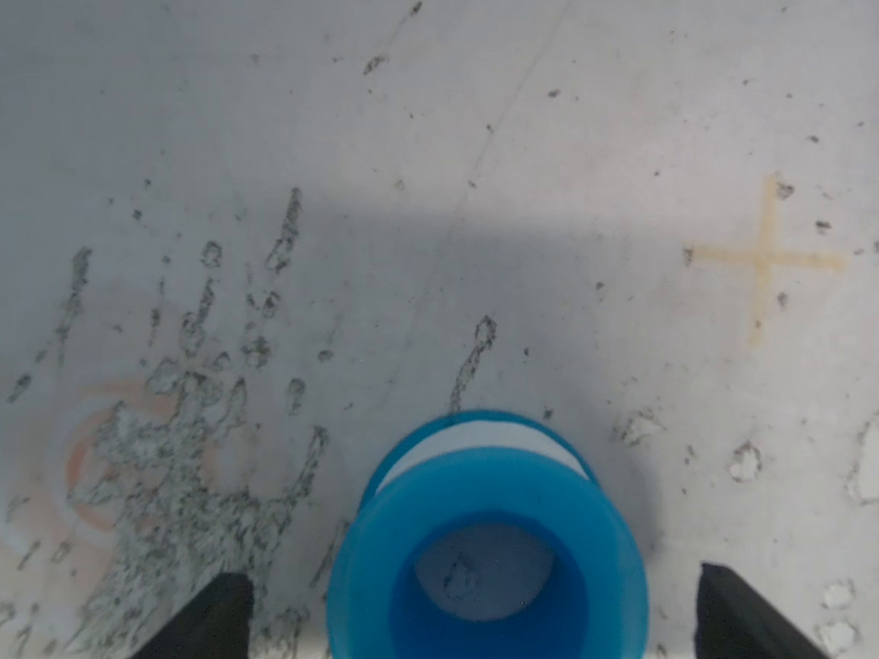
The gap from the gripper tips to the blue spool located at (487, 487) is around 2 centimeters.
